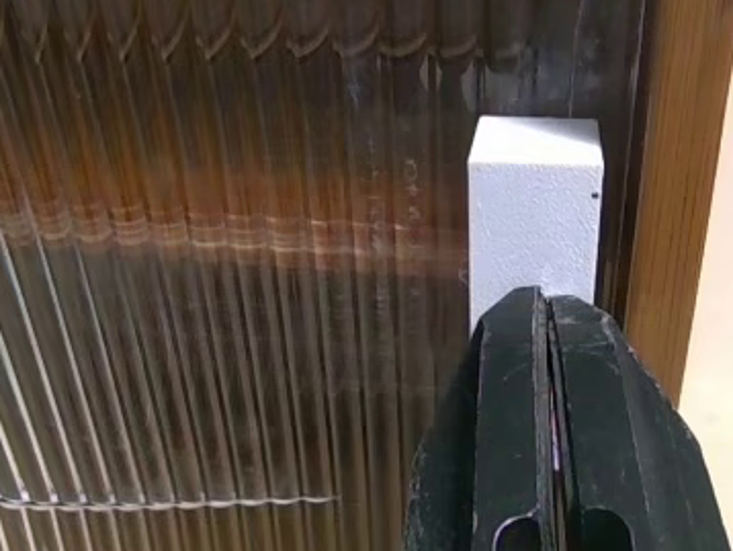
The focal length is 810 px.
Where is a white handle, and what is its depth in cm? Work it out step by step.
Location: (537, 212)
Edges: (535, 117), (535, 285)
Span in pixels = 285 - 117 = 168 px
True span ~ 2.3 cm
Distance = focal length * true span / span in pixels = 810 * 2.3 / 168 = 11.1 cm
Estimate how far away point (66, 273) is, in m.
0.15
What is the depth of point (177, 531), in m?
0.18
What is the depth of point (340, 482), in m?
0.17
